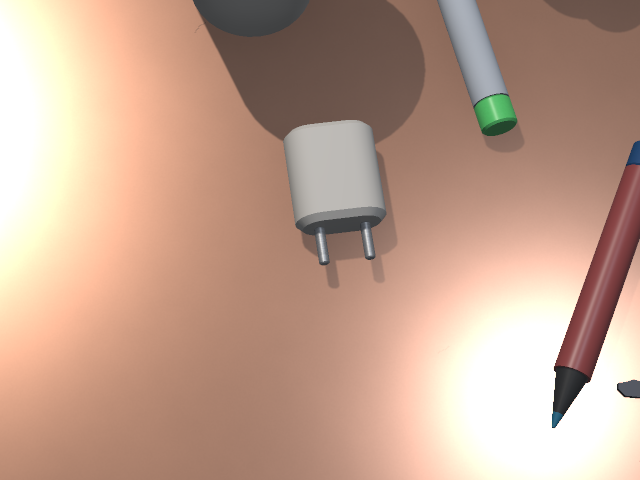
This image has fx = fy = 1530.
Q: What distance is the charger at pixel (335, 182) from the camera at?
A: ~62.3 centimetres
Q: how far is the spot at pixel (601, 346) from the charger at pixel (335, 182) in real life
A: ~12.6 centimetres
Q: how far away is the spot at pixel (286, 144) from the camera in this shot
A: ~63.6 centimetres
Q: What distance separates the spot at pixel (256, 343) from the camera?
A: ~62.2 centimetres
Q: The spot at pixel (313, 180) — depth?
A: ~62.3 centimetres
Q: If I drew a straight line from the spot at pixel (175, 396) to the spot at pixel (286, 144), how long would it be?
A: ~11.4 centimetres
Q: Are the camera and the spot at pixel (352, 169) separated by more than 30 centimetres?
A: yes
Q: Between the spot at pixel (256, 343) and the spot at pixel (352, 169), how far is it?
A: ~8.1 centimetres
